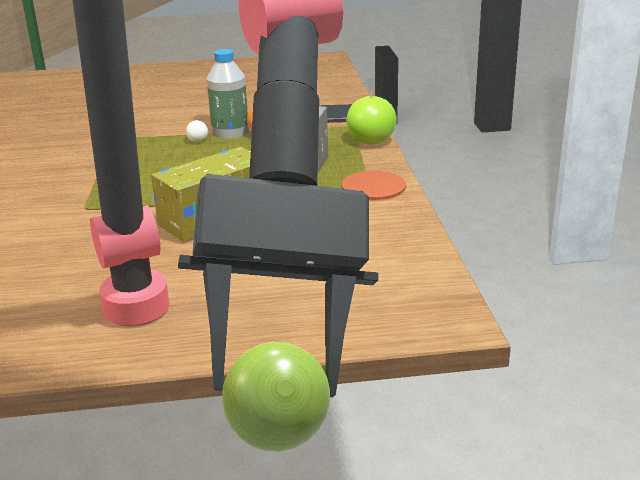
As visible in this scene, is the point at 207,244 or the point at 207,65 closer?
the point at 207,244

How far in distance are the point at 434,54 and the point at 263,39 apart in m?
4.098

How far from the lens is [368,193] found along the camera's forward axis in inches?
44.77

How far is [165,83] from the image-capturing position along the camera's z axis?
5.321 feet

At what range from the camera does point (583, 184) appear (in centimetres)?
238.4

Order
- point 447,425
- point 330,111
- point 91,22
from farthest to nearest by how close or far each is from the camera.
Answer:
1. point 447,425
2. point 330,111
3. point 91,22

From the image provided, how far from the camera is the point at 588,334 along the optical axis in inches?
85.95

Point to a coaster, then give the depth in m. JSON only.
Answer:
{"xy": [375, 184], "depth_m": 1.162}

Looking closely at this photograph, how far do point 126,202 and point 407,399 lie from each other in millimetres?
1292

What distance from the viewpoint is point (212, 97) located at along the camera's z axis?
1322mm

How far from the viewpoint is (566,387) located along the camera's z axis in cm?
199.4

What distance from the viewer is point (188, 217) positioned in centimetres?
102.6

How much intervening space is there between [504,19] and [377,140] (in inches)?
86.52

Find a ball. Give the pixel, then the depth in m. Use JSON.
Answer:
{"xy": [196, 131], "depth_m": 1.311}

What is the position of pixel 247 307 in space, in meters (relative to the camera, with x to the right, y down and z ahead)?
(-0.079, 0.073, 0.904)

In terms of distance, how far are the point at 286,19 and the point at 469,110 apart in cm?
325.7

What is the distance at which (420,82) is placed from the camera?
4101 mm

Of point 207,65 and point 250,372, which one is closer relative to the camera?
point 250,372

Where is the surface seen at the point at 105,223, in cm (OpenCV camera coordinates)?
(-21.5, -1.7, 83.4)
